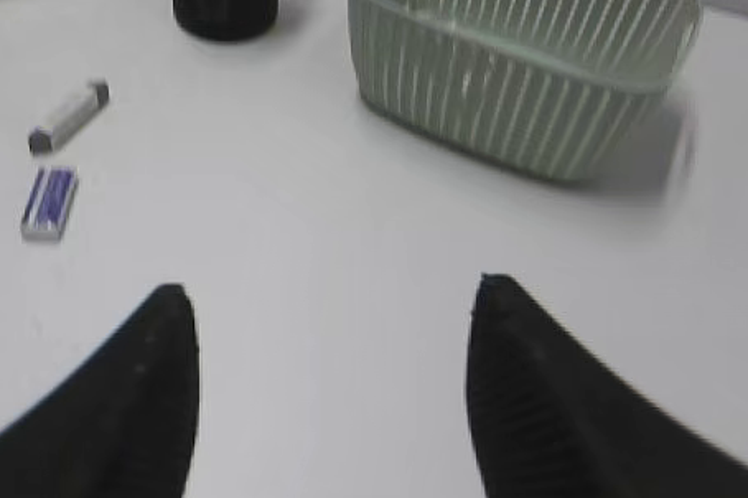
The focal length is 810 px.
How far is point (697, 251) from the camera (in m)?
0.485
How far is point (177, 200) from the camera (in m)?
0.478
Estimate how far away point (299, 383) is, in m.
0.402
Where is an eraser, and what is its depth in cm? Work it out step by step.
Location: (43, 220)
Opposite edges: (28, 198), (69, 210)
Size in the image = sqrt((69 - 28)^2 + (210 - 198)^2) = 43 px
Physical size: about 2.4 cm
Distance = focal length * physical size / size in the image = 810 * 2.4 / 43 = 45.2 cm
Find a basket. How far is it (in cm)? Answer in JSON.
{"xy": [486, 7], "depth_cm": 60.3}
